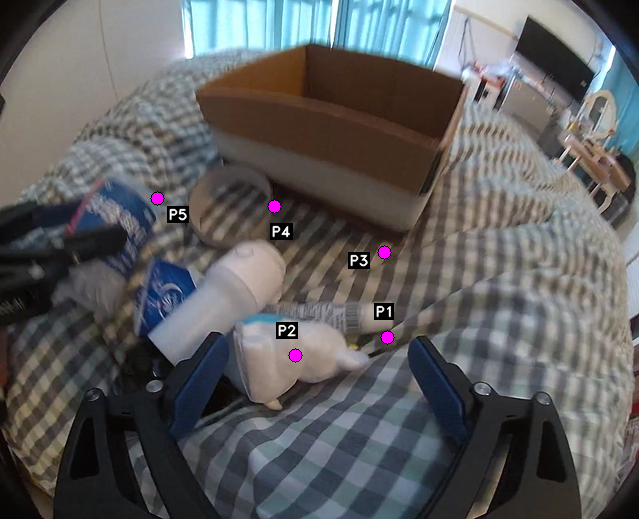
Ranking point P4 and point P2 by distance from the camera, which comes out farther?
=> point P4
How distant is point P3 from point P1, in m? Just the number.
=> 0.080
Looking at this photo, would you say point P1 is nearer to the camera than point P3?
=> Yes
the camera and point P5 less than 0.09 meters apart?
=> No
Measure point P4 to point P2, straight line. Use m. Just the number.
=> 0.162
